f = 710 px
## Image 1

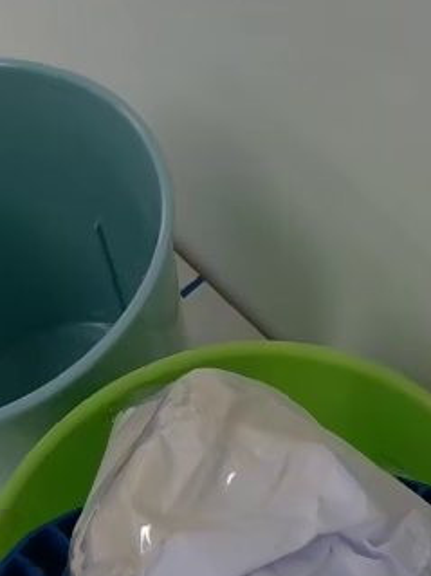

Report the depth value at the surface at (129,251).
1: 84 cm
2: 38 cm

2

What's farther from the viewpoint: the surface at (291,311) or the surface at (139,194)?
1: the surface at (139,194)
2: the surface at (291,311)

2

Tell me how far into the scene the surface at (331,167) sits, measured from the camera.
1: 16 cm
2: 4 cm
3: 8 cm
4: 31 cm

4

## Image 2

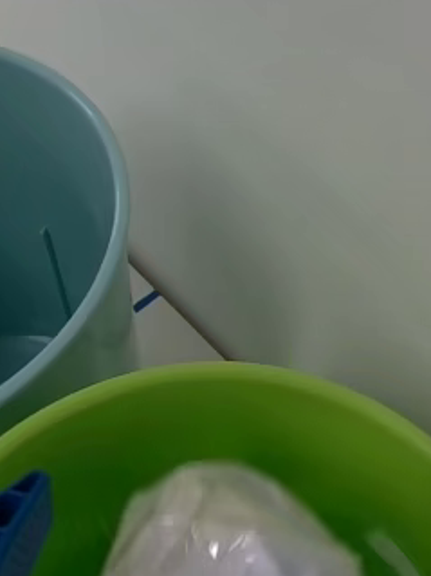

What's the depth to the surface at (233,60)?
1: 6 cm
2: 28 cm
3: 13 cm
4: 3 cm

2

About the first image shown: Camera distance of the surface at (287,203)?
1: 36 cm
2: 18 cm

1

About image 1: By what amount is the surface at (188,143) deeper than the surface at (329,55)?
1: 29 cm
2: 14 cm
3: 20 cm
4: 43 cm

2

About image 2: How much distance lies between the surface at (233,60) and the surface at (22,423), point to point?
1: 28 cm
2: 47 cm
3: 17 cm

3

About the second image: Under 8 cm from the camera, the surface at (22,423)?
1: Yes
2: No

2

